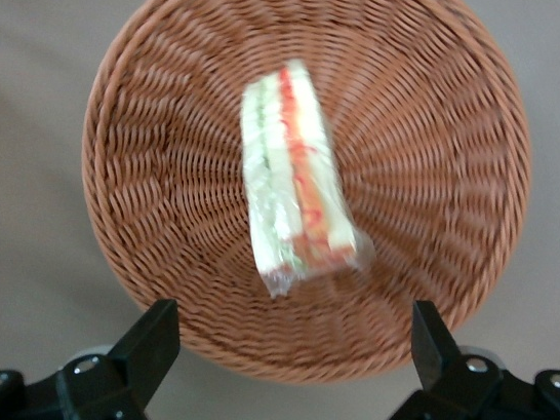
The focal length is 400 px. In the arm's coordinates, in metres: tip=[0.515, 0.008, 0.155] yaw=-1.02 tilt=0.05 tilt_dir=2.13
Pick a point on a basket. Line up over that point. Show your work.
Basket: pixel (420, 97)
Where the gripper would land: (305, 279)
Offset right in the picture ~ 0.073 m
Offset up in the picture ~ 0.089 m
Picture right, in the arm's axes = (cos(yaw), sin(yaw)) = (cos(-1.02), sin(-1.02)) = (0.523, -0.852)
Picture up, in the arm's axes = (-sin(yaw), cos(yaw)) = (0.852, 0.523)
Move = offset right * picture right + offset up * picture up = 0.073 * (0.523, -0.852) + 0.089 * (0.852, 0.523) = (0.114, -0.016) m
Target = tip + move = (0.515, 0.008) + (0.114, -0.016) = (0.629, -0.008) m
Length of the move = sqrt(0.114**2 + (-0.016)**2) = 0.115 m
Lined up already (within 0.02 m)? 0.115 >= 0.02, so no
